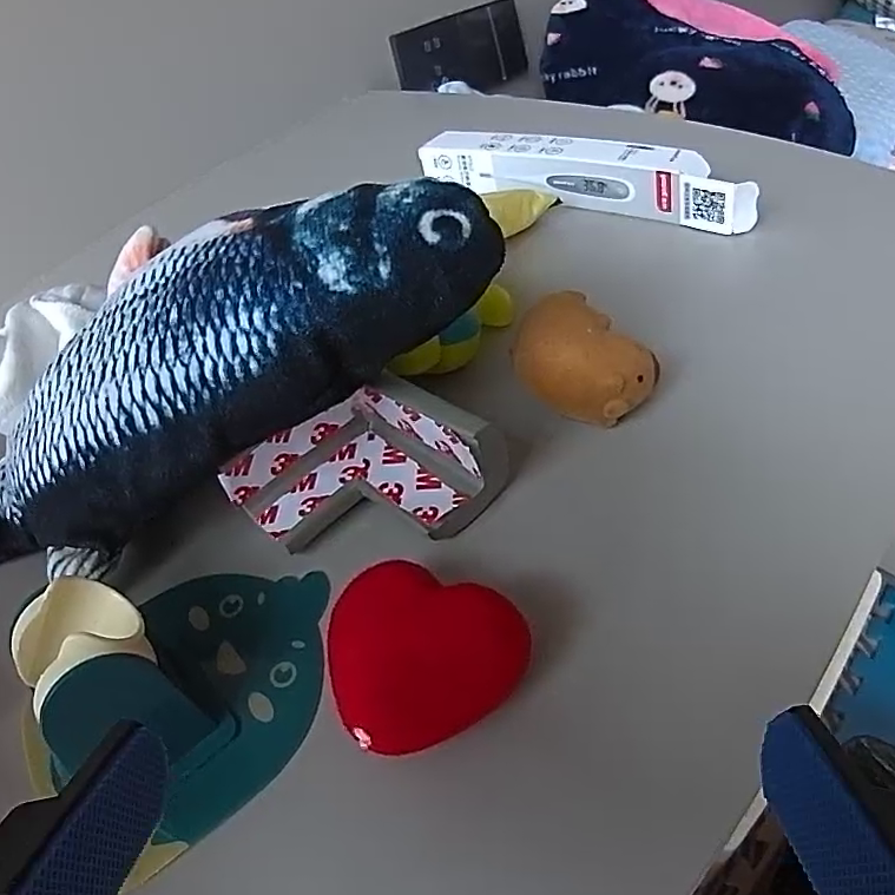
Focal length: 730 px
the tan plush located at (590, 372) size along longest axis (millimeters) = 45
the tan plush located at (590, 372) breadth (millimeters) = 32
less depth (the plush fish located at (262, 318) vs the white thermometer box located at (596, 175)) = plush fish
